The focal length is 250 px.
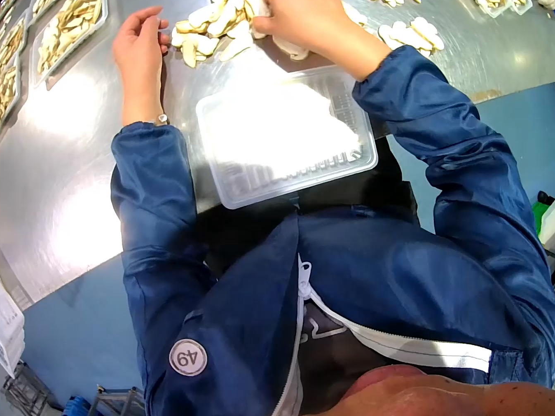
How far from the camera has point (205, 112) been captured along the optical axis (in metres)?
0.30

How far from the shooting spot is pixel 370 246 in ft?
0.62

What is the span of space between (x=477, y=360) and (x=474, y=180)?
0.556ft

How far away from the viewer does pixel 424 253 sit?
0.548ft

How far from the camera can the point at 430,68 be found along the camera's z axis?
0.20m

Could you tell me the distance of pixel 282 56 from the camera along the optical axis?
30.0 centimetres

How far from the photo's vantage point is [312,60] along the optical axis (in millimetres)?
307

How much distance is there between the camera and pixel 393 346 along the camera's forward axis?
0.12 metres

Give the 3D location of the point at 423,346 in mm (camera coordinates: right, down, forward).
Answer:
(78, 79, 108)

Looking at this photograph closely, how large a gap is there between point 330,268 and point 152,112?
0.27m

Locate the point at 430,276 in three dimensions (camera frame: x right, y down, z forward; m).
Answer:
(0.110, 0.052, 0.157)

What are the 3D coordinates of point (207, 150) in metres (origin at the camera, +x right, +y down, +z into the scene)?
(-0.091, -0.073, 0.313)

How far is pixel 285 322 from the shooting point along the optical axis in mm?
165

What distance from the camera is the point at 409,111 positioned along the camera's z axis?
0.708 feet

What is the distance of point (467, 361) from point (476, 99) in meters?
0.43
